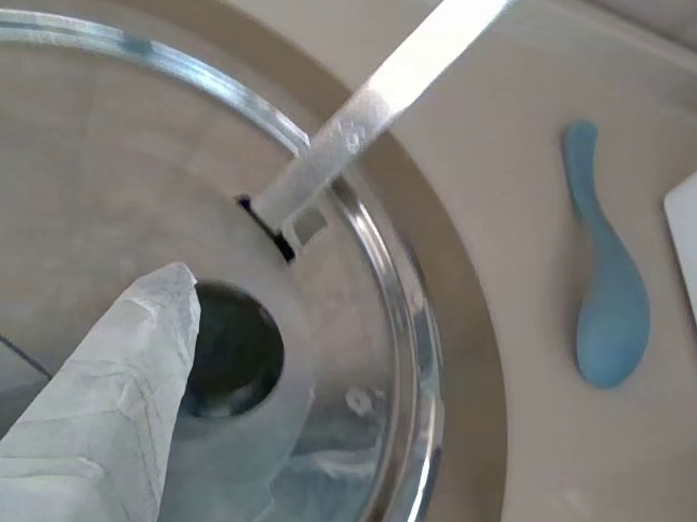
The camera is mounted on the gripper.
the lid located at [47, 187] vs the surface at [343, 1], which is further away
The surface at [343, 1].
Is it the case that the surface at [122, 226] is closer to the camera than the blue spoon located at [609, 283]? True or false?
True.
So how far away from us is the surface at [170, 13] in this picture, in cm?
About 27 centimeters.
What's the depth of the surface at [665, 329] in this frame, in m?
About 0.34 meters.
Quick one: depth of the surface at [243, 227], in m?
About 0.26 meters.
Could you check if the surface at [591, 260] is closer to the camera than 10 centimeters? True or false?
False.
